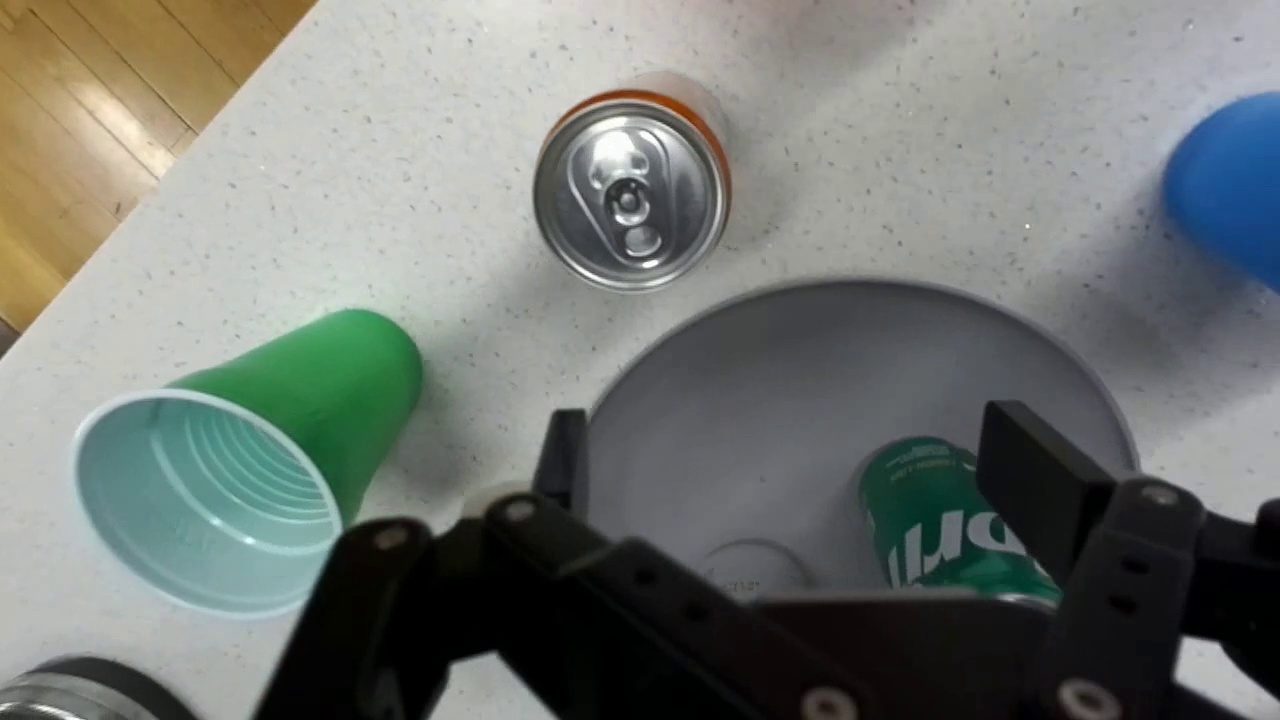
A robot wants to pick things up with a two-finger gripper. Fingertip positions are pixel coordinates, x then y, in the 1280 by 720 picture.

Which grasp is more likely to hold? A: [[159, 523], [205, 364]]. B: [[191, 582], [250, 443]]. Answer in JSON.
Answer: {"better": "B", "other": "finger_hits_object"}

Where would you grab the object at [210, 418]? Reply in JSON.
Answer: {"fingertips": [[158, 382], [370, 504]]}

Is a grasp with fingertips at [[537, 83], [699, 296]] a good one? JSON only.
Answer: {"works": true}

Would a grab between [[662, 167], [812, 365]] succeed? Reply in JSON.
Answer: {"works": false, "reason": "finger_hits_object"}

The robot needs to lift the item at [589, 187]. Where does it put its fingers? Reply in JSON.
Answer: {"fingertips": [[531, 109], [741, 254]]}

